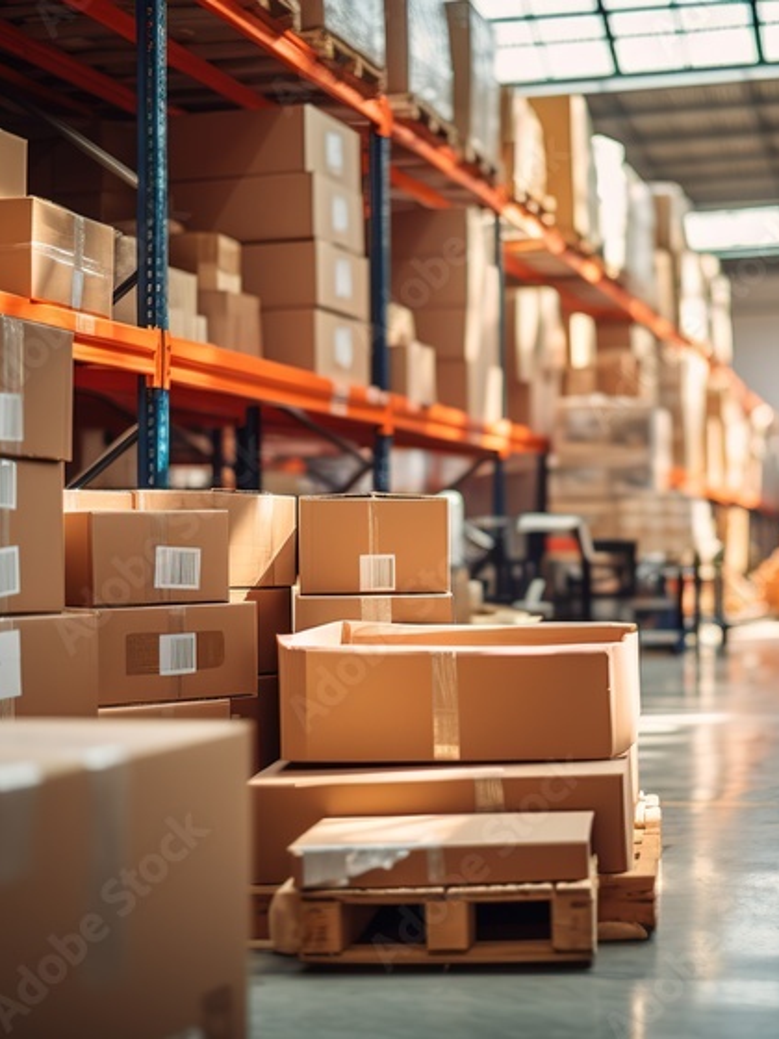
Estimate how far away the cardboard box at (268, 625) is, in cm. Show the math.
Endpoints: (262, 587), (262, 676)
Real size: about 33.0 cm
Apparent size = 676 - 587 = 89 px
Focal length: about 1440 px
Depth = focal length * real size / apparent size = 1440 * 33.0 / 89 = 533.9 cm
